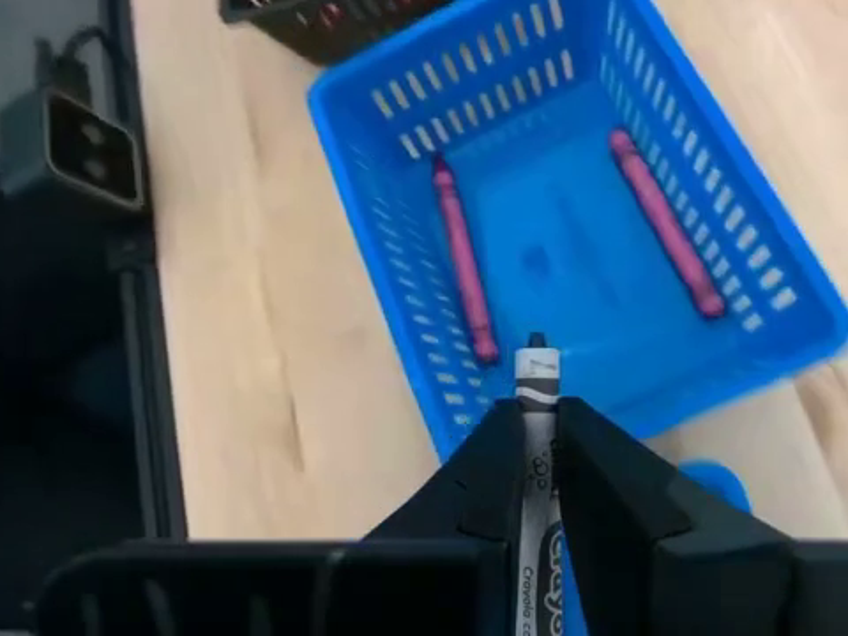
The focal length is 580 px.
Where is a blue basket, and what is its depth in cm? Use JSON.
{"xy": [504, 87], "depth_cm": 22.2}
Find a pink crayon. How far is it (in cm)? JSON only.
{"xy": [638, 174], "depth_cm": 21.4}
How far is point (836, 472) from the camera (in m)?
0.184
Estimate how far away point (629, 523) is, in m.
0.067
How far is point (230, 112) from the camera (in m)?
0.277
